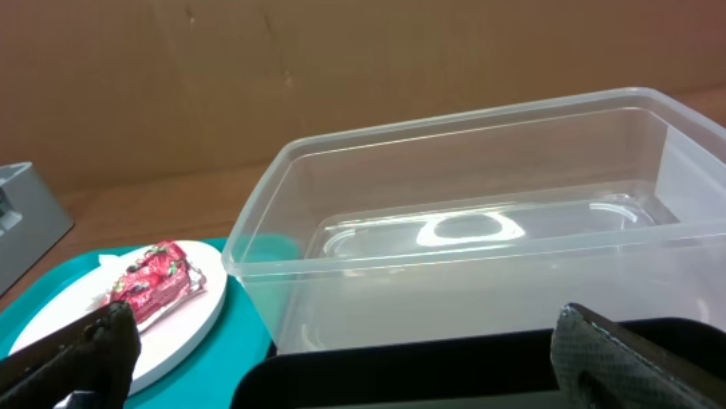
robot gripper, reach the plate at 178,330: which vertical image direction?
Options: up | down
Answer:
down
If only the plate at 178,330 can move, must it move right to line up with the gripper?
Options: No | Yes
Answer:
Yes
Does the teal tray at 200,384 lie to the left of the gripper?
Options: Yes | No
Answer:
Yes
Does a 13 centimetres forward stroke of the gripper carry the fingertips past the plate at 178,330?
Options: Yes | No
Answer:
No
